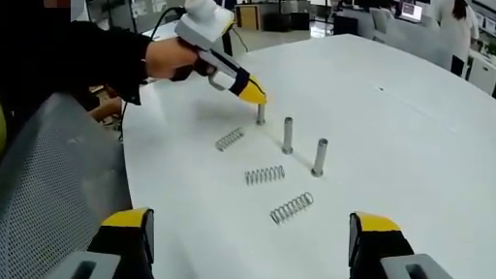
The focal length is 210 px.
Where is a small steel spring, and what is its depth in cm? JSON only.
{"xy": [235, 135], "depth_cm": 35.4}
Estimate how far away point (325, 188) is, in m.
0.25
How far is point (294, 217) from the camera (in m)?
0.22
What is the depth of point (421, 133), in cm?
30.3
